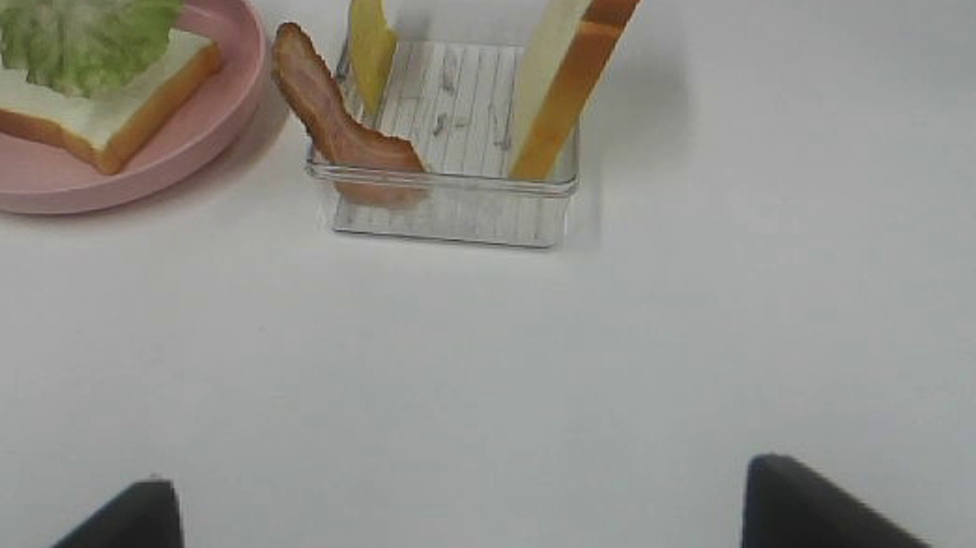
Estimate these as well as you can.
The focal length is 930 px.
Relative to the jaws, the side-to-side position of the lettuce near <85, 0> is 17.4 cm to the left.
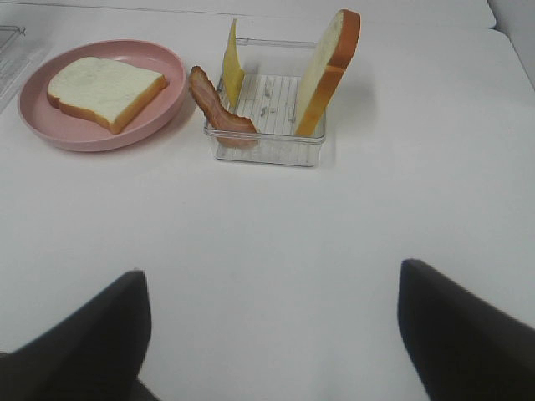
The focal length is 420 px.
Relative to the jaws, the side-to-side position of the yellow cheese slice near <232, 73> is 3.5 cm to the left.
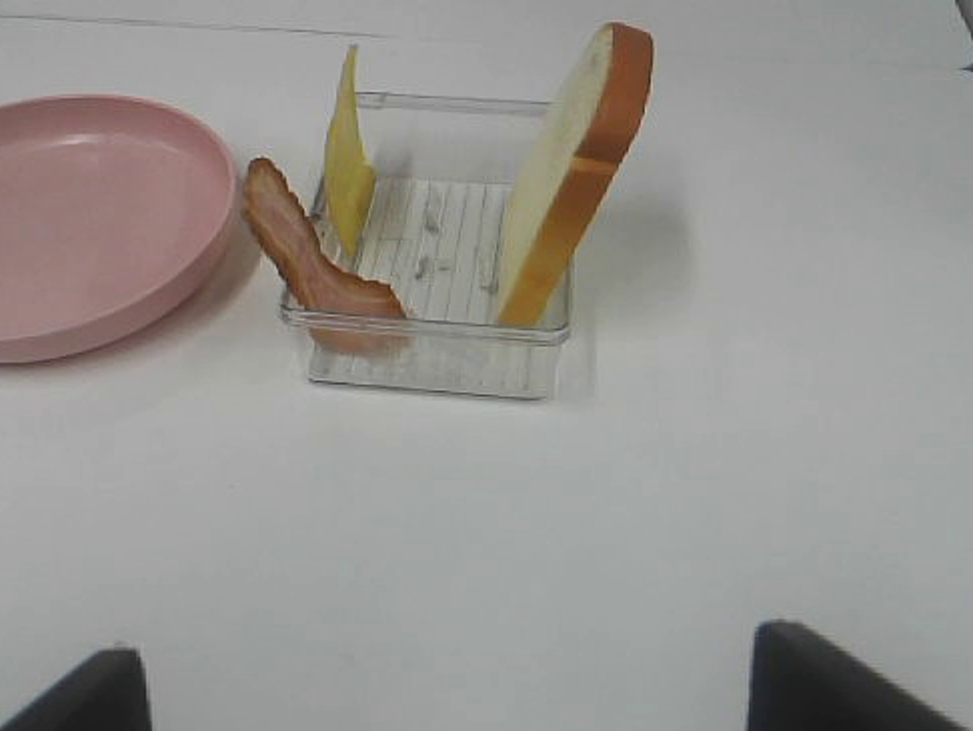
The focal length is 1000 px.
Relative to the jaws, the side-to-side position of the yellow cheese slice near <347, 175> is 3.7 cm to the left.
